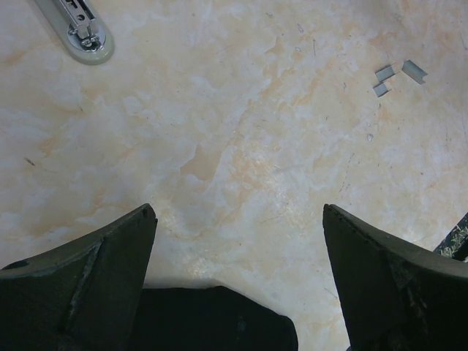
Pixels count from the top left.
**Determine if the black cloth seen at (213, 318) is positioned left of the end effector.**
yes

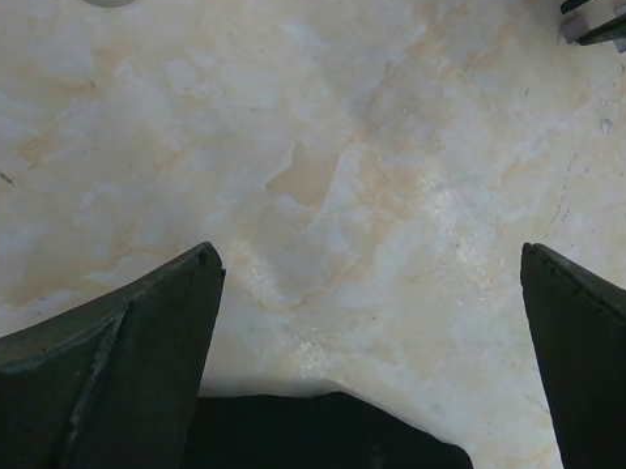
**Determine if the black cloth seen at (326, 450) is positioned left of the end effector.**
yes

